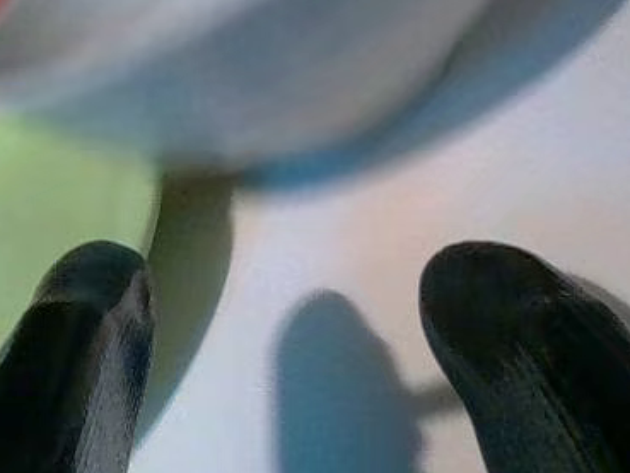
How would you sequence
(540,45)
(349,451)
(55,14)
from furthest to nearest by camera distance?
(55,14), (540,45), (349,451)

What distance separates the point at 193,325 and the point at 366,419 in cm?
5.6

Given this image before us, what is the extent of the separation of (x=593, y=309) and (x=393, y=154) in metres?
0.09

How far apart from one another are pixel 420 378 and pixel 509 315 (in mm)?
42

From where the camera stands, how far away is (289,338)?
0.14m

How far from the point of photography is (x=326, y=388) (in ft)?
0.42

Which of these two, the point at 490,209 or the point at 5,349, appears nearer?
the point at 5,349

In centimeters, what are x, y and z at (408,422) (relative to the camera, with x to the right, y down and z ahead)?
(1.5, 3.0, 11.5)

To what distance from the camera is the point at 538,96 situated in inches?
5.97

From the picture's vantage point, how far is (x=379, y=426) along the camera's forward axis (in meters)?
0.12

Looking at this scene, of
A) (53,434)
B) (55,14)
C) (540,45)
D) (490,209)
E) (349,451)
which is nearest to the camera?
(53,434)

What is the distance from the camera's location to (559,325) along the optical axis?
0.252 feet

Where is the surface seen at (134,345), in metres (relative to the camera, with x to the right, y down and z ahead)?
(-0.024, 0.015, 0.089)

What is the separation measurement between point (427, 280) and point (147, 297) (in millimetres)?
41

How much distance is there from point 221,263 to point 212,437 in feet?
0.16

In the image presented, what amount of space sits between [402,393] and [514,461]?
0.04 metres

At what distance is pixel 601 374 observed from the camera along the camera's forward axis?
7.1 centimetres

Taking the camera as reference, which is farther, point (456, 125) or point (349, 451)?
point (456, 125)

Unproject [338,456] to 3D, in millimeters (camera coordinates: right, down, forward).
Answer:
(4, 37, 117)

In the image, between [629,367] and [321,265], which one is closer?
[629,367]

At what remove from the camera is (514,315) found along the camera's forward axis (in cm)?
8.0

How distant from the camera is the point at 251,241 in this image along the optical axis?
0.17 m

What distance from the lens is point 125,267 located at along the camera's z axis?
0.302 ft
